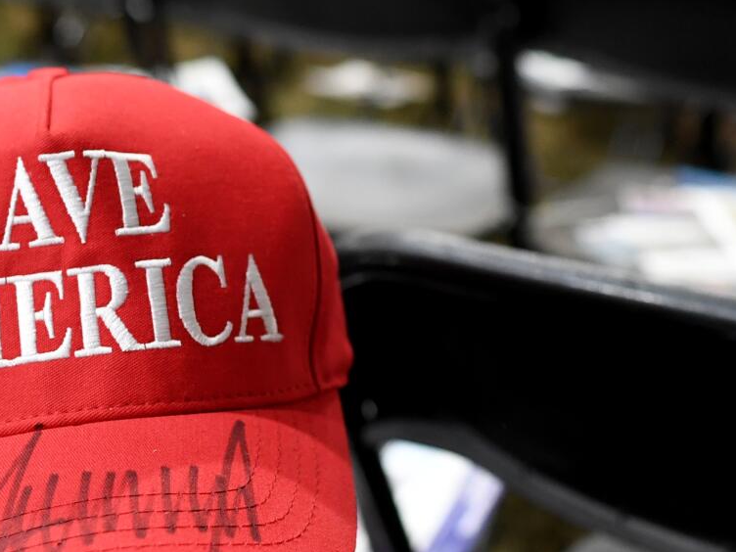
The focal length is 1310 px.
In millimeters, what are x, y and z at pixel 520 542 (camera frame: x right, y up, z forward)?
(222, -386, 1933)

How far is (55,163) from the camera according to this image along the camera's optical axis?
583 millimetres

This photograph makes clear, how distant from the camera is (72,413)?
58 cm

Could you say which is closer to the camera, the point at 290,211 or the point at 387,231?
the point at 290,211

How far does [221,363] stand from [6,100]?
0.54ft

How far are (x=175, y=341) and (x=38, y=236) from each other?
0.08m

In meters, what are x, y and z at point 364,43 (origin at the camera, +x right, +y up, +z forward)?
(0.00, 0.34, 1.88)

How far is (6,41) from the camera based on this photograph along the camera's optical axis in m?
3.95

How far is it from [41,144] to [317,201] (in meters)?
1.38

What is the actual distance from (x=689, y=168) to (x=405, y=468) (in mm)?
1208

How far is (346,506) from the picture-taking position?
2.01 ft

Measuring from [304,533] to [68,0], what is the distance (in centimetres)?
173

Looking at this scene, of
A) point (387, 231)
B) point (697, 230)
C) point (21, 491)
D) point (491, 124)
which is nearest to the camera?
point (21, 491)

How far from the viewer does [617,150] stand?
10.7 ft

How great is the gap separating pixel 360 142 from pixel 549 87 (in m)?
0.48

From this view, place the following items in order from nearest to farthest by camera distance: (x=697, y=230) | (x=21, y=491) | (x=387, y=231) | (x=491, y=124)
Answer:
1. (x=21, y=491)
2. (x=387, y=231)
3. (x=697, y=230)
4. (x=491, y=124)

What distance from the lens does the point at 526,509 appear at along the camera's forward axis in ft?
6.56

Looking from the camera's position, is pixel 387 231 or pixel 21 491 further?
pixel 387 231

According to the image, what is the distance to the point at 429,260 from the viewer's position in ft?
2.58

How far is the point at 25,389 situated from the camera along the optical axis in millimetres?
580

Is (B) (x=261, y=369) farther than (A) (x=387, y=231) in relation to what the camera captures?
No

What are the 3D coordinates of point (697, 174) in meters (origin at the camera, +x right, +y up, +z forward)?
(0.53, 0.16, 2.09)

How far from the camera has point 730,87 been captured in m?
1.72
